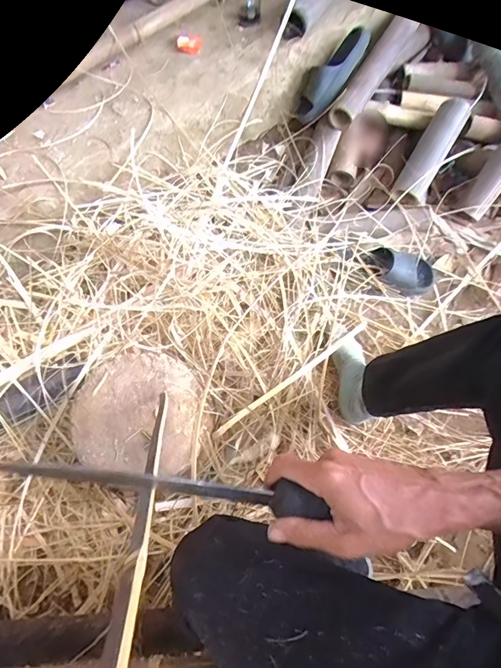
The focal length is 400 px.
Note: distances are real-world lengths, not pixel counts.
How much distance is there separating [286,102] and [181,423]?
872 millimetres

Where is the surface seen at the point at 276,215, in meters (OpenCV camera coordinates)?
(0.066, -0.300, 1.001)

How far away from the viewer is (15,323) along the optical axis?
900mm

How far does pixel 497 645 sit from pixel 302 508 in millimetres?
219

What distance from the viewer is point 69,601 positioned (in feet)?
2.47

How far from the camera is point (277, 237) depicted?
97.1cm

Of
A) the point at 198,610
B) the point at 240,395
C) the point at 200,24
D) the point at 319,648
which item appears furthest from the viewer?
the point at 200,24

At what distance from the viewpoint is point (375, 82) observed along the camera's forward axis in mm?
1019

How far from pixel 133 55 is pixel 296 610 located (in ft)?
3.77

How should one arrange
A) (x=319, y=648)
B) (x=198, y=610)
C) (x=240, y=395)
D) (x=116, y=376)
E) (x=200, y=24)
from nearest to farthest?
(x=319, y=648), (x=198, y=610), (x=116, y=376), (x=240, y=395), (x=200, y=24)

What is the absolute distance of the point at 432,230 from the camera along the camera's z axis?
3.521 feet

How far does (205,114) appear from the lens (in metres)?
0.97

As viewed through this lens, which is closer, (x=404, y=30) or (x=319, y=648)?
(x=319, y=648)

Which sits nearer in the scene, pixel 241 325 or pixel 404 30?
pixel 241 325

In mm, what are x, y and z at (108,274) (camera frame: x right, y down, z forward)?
(-325, -136, 904)

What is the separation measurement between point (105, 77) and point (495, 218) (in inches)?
43.60

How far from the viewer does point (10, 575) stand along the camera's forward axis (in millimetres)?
753

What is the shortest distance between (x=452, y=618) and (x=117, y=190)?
3.121 ft

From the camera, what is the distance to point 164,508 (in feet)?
2.56

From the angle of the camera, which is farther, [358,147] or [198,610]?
[358,147]

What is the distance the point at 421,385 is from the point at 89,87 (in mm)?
1017

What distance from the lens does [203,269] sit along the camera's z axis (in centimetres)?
89.6

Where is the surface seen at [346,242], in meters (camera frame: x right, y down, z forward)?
(0.245, -0.233, 1.011)
